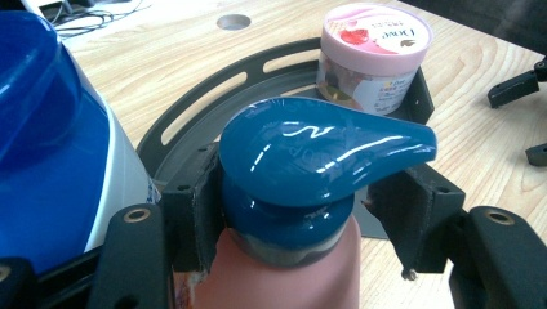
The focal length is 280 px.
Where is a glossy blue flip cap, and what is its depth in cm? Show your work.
Position in the image: (306, 148)
Opposite edges: (324, 202), (330, 103)
Apparent size = √((330 - 324)² + (202 - 103)²) = 99 px
Real size ≈ 2.2 cm
Depth = focal length × real size / apparent size = 280 × 2.2 / 99 = 6.2 cm
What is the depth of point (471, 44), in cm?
37.3
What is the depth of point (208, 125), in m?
0.267
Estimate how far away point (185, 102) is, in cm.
23.9
